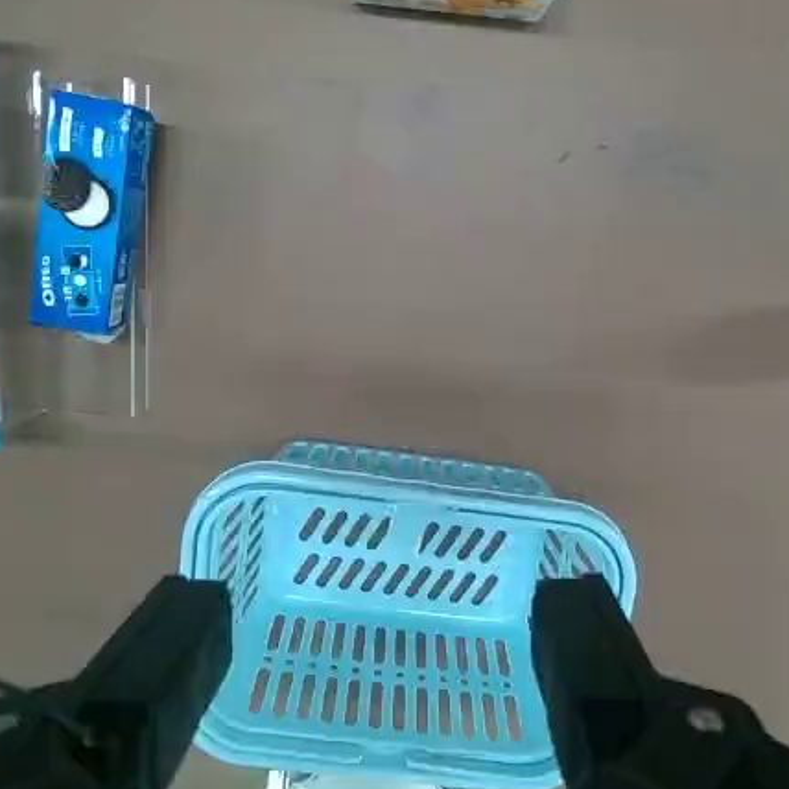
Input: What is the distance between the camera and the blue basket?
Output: approx. 27.1 inches
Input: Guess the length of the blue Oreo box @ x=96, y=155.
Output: approx. 6.9 inches
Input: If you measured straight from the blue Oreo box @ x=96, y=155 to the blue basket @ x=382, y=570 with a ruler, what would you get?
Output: approx. 17.3 inches
